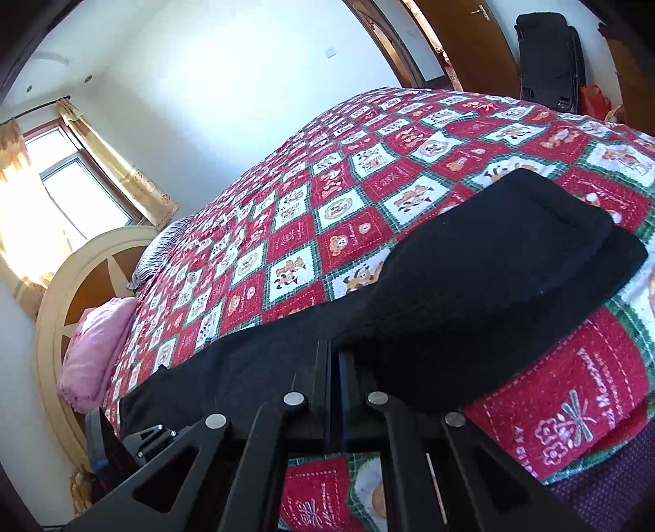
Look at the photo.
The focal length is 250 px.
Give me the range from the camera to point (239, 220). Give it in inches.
27.7 inches
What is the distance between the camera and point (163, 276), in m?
0.937 metres
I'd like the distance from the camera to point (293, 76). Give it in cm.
168.8 centimetres
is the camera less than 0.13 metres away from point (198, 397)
nope
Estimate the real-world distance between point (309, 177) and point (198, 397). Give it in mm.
507 millimetres
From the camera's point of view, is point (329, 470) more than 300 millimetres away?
nope
